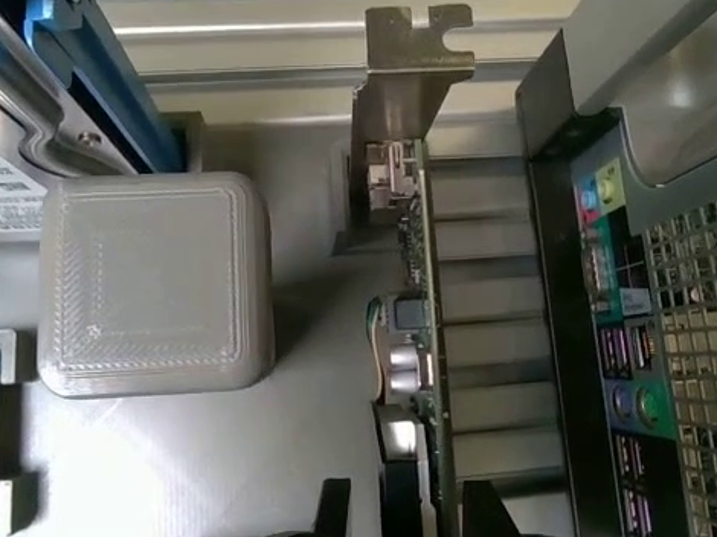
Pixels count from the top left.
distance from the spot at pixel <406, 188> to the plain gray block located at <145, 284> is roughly 8.3 centimeters
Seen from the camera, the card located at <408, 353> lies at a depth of 14.4 centimeters.
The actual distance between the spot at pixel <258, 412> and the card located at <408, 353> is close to 8.5 centimeters.
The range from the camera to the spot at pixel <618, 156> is 18.6 centimeters.
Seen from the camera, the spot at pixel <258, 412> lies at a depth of 20.9 centimeters.
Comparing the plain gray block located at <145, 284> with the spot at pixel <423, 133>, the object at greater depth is the spot at pixel <423, 133>.
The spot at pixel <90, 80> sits 11.3 centimeters from the camera.
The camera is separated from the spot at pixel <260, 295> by 7.6 centimeters.
